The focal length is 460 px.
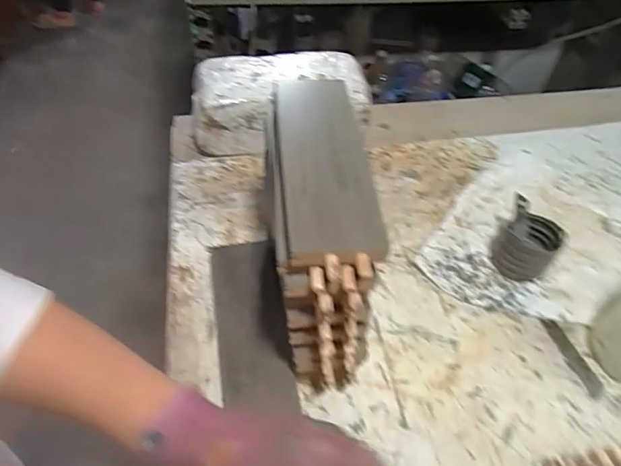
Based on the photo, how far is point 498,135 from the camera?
2.459 feet

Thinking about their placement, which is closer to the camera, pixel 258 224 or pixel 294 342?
pixel 294 342

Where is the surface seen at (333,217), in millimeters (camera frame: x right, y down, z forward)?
(16, -11, 322)

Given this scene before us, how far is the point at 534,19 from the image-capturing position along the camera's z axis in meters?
1.374

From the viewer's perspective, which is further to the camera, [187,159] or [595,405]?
[187,159]

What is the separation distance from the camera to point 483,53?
1.722 m

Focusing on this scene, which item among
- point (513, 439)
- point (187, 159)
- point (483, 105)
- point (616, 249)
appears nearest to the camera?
point (513, 439)

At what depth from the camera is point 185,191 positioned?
63.9 centimetres

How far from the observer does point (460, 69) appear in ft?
5.200

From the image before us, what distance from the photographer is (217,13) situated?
1576 millimetres

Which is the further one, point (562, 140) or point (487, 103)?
point (487, 103)

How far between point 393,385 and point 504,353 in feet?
0.424

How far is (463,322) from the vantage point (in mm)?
517

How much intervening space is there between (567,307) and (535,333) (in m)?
0.052

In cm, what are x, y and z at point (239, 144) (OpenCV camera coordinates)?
(-10.6, -13.2, 68.5)

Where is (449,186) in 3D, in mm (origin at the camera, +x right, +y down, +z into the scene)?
(200, -66, 659)

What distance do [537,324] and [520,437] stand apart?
5.27 inches

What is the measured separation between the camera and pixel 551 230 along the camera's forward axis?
538 mm

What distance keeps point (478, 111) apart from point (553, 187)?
0.681ft

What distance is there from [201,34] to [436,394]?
1.197 meters

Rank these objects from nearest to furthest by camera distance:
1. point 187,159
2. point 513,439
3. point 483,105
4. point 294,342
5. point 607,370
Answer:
point 294,342
point 513,439
point 607,370
point 187,159
point 483,105

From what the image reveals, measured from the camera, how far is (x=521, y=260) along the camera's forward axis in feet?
1.718

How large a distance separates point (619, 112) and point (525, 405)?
0.645 m
